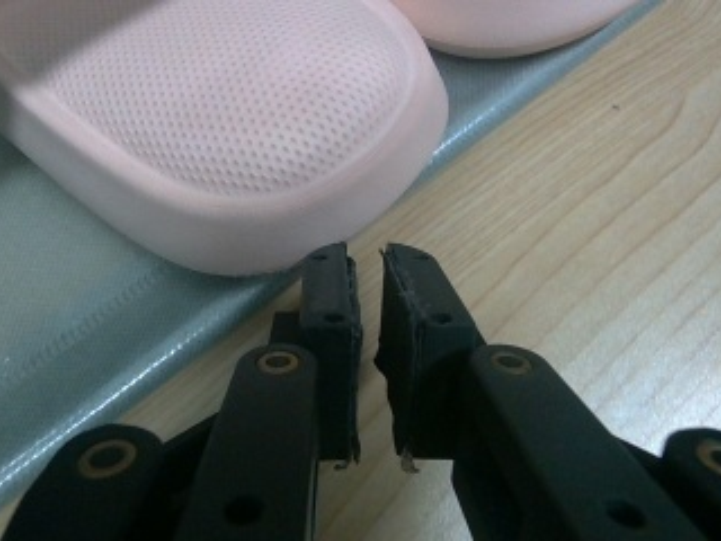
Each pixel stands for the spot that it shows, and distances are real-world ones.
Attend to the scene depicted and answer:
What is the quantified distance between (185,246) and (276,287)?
0.02 m

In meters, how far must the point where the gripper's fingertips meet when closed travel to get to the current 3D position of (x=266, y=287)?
0.03

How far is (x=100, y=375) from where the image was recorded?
4.52 inches

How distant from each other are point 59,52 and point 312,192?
0.07m

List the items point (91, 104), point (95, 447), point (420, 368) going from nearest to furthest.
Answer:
point (95, 447) < point (420, 368) < point (91, 104)

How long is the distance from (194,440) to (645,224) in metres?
0.13

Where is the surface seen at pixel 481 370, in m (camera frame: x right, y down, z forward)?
(0.017, 0.014, 0.072)

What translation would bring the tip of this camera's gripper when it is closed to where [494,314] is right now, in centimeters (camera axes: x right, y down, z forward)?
(3.3, 0.3, 1.2)

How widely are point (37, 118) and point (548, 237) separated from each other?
12.9cm

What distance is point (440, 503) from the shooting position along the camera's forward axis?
0.360 feet

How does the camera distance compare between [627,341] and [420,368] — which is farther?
[627,341]

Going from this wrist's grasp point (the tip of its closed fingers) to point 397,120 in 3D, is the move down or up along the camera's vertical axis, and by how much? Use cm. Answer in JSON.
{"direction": "up", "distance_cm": 4.2}

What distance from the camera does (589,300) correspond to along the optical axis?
12.8 cm

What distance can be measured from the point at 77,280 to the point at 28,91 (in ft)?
0.16

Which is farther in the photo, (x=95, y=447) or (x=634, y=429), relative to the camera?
(x=634, y=429)

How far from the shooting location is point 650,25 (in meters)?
0.16

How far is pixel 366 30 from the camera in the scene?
0.12 metres

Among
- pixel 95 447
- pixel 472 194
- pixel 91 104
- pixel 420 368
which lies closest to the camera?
pixel 95 447

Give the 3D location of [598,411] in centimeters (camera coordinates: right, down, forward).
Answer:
(5.5, 3.3, 11.8)

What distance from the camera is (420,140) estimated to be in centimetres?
11.6

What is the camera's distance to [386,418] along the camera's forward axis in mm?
115

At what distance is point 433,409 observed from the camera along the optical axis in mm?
80

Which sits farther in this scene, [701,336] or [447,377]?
[701,336]

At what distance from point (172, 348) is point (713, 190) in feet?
0.49

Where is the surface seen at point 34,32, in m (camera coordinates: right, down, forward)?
(-0.084, -0.062, 0.119)

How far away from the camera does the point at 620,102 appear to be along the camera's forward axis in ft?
0.49

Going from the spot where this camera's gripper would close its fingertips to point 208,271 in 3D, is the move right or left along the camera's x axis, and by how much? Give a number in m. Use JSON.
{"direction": "left", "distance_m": 0.038}
